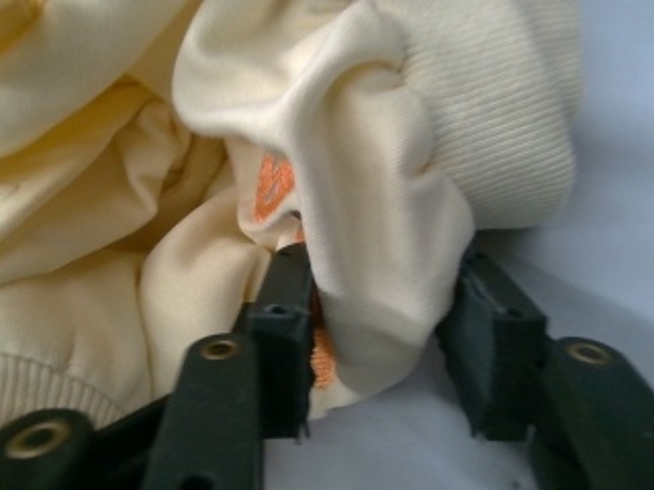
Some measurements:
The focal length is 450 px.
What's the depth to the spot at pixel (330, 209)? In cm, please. About 8.1 cm
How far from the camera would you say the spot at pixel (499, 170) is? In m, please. About 0.085 m
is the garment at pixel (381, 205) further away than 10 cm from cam Nope
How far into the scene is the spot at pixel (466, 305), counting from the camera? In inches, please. About 3.2 in
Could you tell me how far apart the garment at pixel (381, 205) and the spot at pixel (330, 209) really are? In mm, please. About 10 mm
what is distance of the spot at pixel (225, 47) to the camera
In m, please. About 0.094 m
